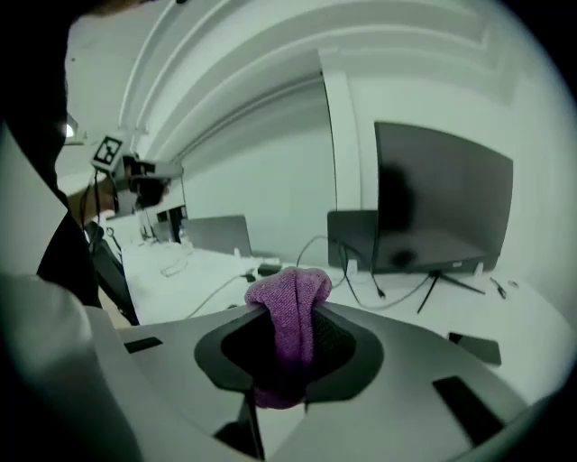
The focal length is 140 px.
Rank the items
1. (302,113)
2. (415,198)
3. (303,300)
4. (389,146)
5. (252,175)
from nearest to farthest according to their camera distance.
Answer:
(303,300) < (389,146) < (415,198) < (302,113) < (252,175)

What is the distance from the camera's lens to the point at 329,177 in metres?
0.72

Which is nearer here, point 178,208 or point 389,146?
point 389,146

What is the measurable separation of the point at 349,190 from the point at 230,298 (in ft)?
2.00

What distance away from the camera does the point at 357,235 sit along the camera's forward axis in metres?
0.48

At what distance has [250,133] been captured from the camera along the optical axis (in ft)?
2.75

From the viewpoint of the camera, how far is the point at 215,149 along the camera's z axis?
1007mm

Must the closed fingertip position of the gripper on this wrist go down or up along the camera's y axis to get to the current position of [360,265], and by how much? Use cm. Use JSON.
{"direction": "down", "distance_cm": 8.5}

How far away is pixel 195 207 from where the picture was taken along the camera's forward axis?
134.1 centimetres

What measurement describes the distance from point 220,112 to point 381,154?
1188 mm

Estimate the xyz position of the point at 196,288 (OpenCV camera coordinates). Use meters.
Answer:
(-0.419, 0.250, 0.501)

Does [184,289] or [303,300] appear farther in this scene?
[184,289]

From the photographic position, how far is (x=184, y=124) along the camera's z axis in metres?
0.82

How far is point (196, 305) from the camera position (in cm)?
40.1

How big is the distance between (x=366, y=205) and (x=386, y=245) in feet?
0.90

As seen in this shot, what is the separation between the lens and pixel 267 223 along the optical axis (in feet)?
3.19

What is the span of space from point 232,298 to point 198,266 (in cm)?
41.7

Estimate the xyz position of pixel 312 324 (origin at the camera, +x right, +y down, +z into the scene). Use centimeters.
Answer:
(1.4, 6.7, 8.7)

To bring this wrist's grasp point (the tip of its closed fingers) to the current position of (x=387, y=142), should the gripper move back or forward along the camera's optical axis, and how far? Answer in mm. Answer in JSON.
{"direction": "forward", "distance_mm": 118}

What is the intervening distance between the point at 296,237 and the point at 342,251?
424 millimetres

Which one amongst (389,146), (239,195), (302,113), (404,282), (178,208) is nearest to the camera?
(389,146)

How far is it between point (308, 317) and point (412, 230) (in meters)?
0.34

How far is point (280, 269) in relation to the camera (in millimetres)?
517

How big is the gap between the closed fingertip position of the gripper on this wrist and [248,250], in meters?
0.69

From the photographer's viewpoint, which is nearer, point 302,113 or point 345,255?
point 345,255

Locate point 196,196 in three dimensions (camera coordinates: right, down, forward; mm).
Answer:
(-1054, -384, 1284)

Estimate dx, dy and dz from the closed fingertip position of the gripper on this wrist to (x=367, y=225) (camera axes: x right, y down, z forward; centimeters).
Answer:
(27.9, -7.6, 35.0)
